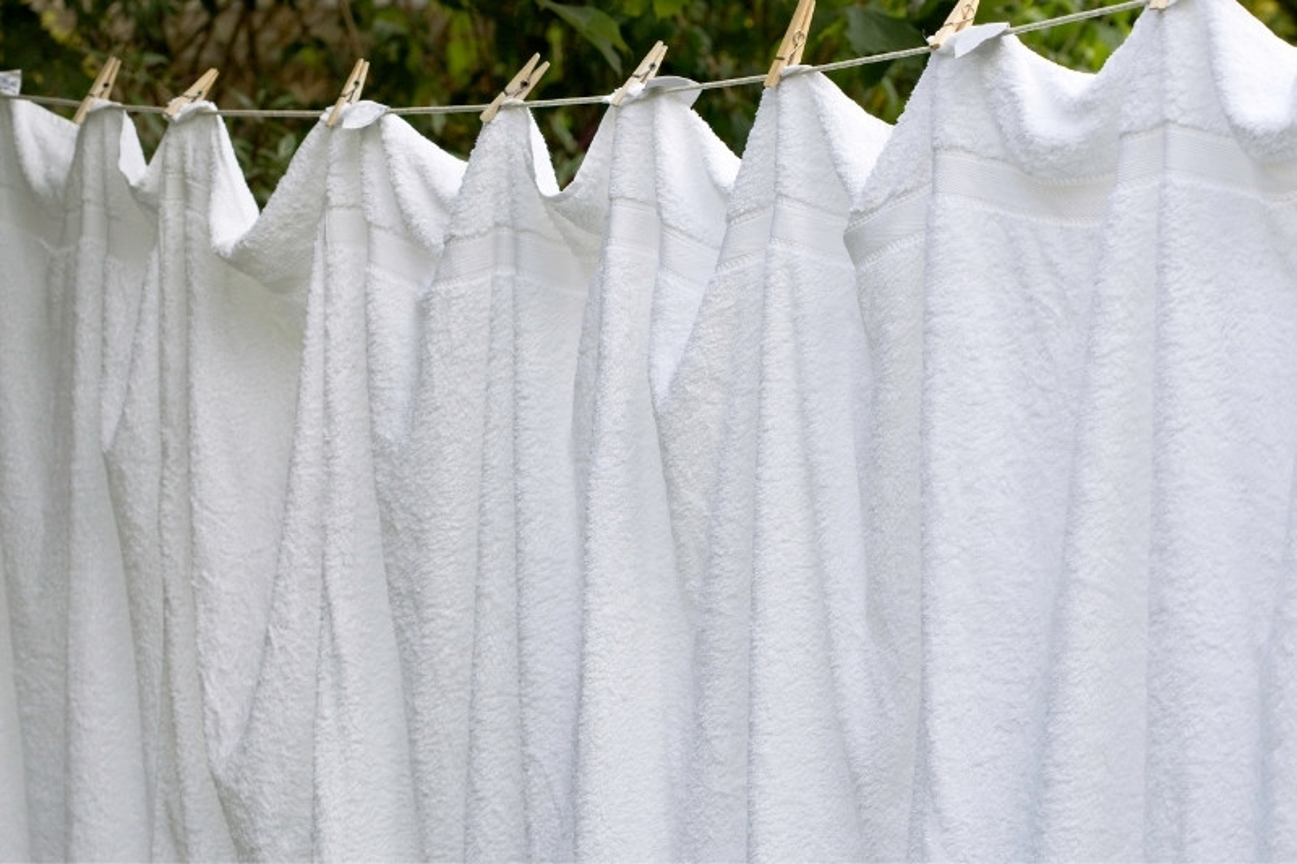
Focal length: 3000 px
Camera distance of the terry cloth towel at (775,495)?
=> 132.3 in.
